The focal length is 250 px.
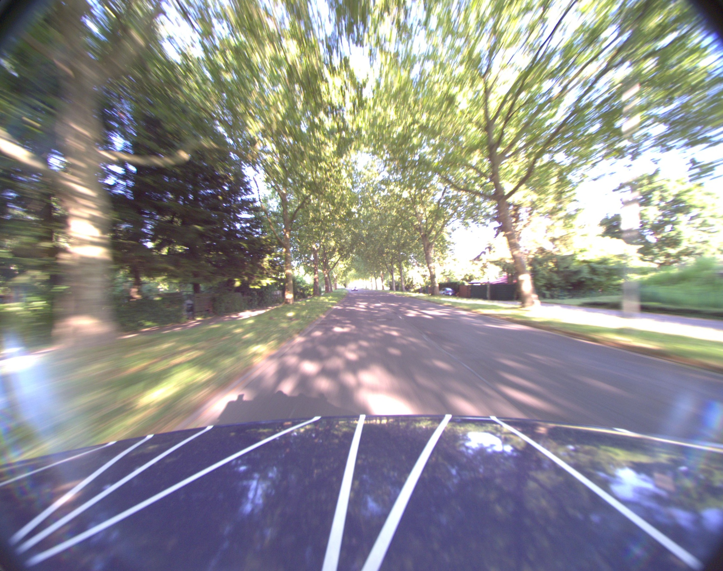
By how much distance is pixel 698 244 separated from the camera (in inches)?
1079

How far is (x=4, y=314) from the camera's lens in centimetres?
782

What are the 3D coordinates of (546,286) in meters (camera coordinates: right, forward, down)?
(17.28, 23.89, -0.20)

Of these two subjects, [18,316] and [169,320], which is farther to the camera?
[169,320]

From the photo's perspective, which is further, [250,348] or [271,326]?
[271,326]

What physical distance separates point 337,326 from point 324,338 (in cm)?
224

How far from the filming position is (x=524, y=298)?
12.0 m

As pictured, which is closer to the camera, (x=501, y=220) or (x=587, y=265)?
(x=501, y=220)

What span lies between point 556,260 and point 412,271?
3405 cm

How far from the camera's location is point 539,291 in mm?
23522

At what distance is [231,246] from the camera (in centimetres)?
1811

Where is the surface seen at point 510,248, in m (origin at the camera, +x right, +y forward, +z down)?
(7.04, 12.08, -1.92)

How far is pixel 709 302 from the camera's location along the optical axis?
39.1ft

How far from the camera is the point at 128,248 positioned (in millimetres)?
11694

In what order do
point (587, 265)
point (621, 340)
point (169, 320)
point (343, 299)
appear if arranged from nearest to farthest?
point (621, 340)
point (169, 320)
point (587, 265)
point (343, 299)

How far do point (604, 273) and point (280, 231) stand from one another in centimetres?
3527

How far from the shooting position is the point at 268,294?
2840 centimetres

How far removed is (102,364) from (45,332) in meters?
7.10

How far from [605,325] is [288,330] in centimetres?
1092

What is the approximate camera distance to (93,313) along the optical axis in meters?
5.37

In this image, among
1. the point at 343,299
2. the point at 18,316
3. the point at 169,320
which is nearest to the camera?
the point at 18,316

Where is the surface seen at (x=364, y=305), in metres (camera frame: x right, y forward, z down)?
(0.13, 20.59, 1.37)

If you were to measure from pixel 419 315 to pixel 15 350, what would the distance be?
591 inches
